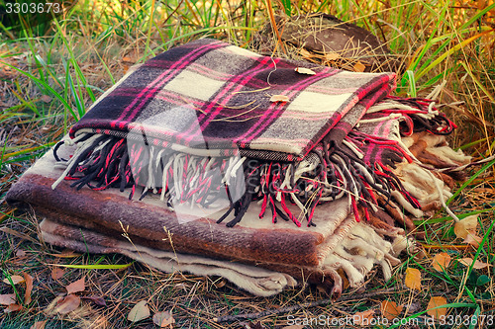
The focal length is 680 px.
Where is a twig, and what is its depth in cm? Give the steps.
Position in the image: (298, 307)
Opposite edges: (215, 321), (395, 289)
Size in the image = √((395 - 215)² + (321 - 289)²) = 183 px
Real size ≈ 23.2 cm
Distance = focal length · real size / size in the image = 680 · 23.2 / 183 = 86.2 cm
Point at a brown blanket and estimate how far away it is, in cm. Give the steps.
Position in the image: (206, 235)
Opposite edges: (10, 203), (396, 262)
Size in the image = √((396 - 10)² + (262 - 203)²) = 390 px
Real size ≈ 51.4 cm
Distance = focal length · real size / size in the image = 680 · 51.4 / 390 = 89.6 cm
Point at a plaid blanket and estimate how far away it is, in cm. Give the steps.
Position in the image: (243, 133)
Opposite edges: (70, 130), (447, 130)
Size in the image = 447 - 70 = 377 px
Real size ≈ 52.8 cm
Distance = focal length · real size / size in the image = 680 · 52.8 / 377 = 95.2 cm
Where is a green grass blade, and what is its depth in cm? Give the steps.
Position in the image: (95, 266)
Opposite edges: (49, 264), (132, 264)
Size in the image = 132 - 49 = 83 px
Real size ≈ 11.2 cm
Distance = focal length · real size / size in the image = 680 · 11.2 / 83 = 91.8 cm
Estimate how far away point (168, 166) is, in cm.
93.2
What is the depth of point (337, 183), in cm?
88.6
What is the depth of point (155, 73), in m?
1.083
